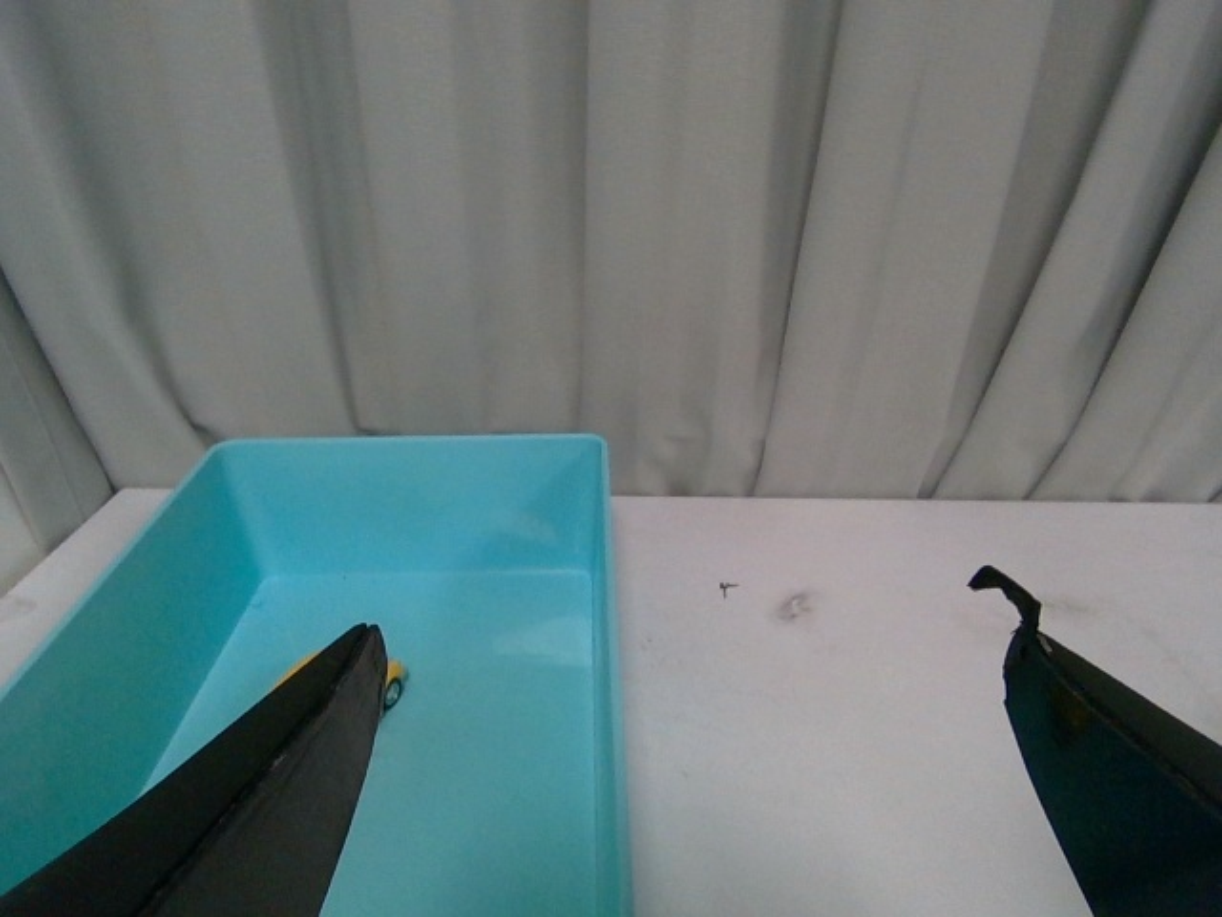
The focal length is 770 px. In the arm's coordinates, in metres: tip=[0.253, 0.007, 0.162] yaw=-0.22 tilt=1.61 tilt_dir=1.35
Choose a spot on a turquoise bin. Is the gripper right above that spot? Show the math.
Turquoise bin: pixel (573, 572)
Spot straight below the gripper: below the picture
Gap right in the picture ~ -0.027 m
Gap up in the picture ~ 0.342 m
Picture right, in the arm's axes = (cos(yaw), sin(yaw)) = (cos(-0.22), sin(-0.22)) = (0.976, -0.218)
Picture up, in the arm's axes = (-sin(yaw), cos(yaw)) = (0.218, 0.976)
Move = gap right * picture right + gap up * picture up = -0.027 * (0.976, -0.218) + 0.342 * (0.218, 0.976) = (0.048, 0.340) m
New position = tip + move = (0.253, 0.007) + (0.048, 0.340) = (0.301, 0.347) m
Length of the move = sqrt(0.048**2 + 0.340**2) = 0.343 m
Lined up (within 0.02 m)? 0.343 >= 0.02, so no
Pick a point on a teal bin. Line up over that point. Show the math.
Teal bin: pixel (573, 499)
Spot straight below the gripper: below the picture
Gap right in the picture ~ -0.028 m
Gap up in the picture ~ 0.340 m
Picture right, in the arm's axes = (cos(yaw), sin(yaw)) = (cos(-0.22), sin(-0.22)) = (0.976, -0.218)
Picture up, in the arm's axes = (-sin(yaw), cos(yaw)) = (0.218, 0.976)
Move = gap right * picture right + gap up * picture up = -0.028 * (0.976, -0.218) + 0.340 * (0.218, 0.976) = (0.047, 0.338) m
New position = tip + move = (0.253, 0.007) + (0.047, 0.338) = (0.300, 0.345) m
Length of the move = sqrt(0.047**2 + 0.338**2) = 0.341 m
Already lined up (within 0.02 m)? 0.341 >= 0.02, so no
